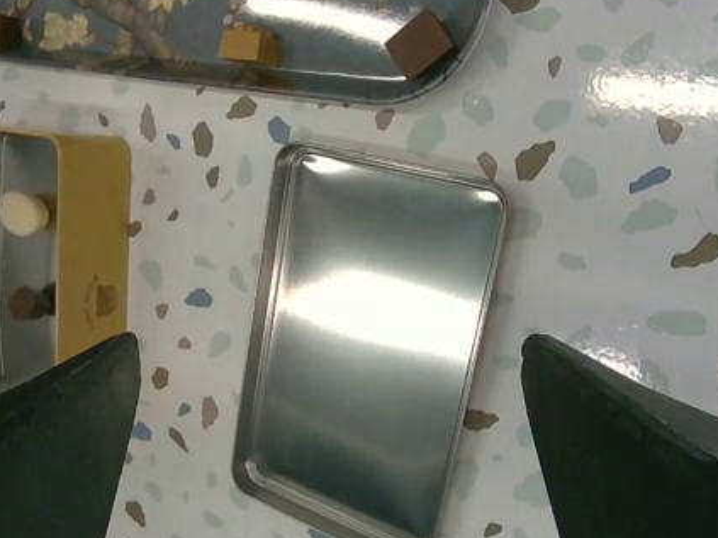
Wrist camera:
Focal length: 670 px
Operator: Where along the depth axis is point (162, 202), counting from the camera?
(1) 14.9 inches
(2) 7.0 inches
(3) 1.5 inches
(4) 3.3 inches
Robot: 1
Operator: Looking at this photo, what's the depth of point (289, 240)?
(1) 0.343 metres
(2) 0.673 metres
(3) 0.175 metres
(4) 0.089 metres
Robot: 1
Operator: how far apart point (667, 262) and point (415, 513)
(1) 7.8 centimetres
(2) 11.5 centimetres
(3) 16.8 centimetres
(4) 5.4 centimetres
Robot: 3
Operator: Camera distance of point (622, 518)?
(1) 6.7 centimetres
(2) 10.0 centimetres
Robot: 2
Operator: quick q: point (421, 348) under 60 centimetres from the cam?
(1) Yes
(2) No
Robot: 1
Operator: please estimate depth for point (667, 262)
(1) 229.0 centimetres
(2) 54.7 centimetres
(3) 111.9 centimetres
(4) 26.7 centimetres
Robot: 4
